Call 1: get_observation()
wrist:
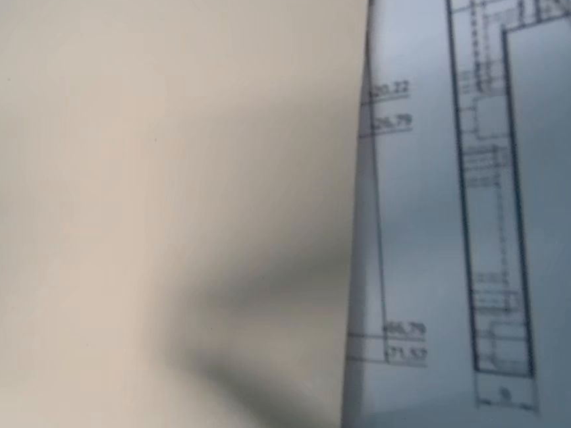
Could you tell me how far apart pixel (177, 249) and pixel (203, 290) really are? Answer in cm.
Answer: The distance is about 1.3 centimetres.
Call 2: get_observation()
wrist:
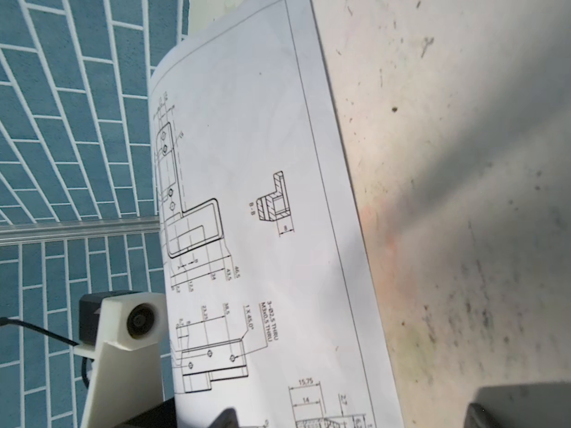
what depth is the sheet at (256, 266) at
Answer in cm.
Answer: Estimated at 14.2 centimetres.
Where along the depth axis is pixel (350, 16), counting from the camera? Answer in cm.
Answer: 12.8 centimetres, roughly.
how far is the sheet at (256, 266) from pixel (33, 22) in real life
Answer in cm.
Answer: Roughly 50.6 centimetres in a straight line.
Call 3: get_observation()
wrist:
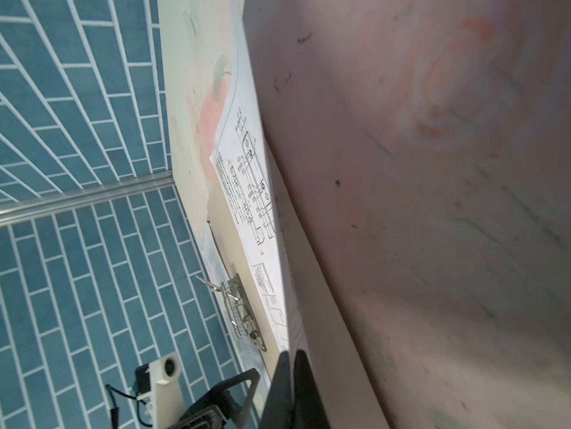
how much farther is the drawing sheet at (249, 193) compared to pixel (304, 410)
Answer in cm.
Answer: Roughly 11.5 centimetres.
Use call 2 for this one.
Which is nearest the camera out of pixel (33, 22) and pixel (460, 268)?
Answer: Pixel (460, 268) is nearer the lens.
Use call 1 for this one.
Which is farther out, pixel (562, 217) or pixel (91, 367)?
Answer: My answer is pixel (91, 367).
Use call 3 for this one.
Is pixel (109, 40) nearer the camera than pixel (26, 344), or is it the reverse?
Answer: It looks like pixel (109, 40) is nearer.
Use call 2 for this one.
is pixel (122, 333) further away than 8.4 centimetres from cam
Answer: yes
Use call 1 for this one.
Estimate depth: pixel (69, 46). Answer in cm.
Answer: Roughly 13.7 centimetres from the viewpoint.
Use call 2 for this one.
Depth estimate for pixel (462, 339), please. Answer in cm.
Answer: Approximately 8.3 centimetres.
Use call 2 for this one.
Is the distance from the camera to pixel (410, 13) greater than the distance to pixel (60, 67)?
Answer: no
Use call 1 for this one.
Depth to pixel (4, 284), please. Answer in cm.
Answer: I'd say 14.5 centimetres.
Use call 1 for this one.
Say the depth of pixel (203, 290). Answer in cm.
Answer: That's 11.4 centimetres.
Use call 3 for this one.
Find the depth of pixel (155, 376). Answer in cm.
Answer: I'd say 29.9 centimetres.
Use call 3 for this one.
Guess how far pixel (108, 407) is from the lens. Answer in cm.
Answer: It's roughly 54.2 centimetres from the lens.
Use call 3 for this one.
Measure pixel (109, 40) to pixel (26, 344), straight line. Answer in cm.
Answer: Around 61.8 centimetres.
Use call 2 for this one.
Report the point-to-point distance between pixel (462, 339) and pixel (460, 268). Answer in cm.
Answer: 2.1 centimetres
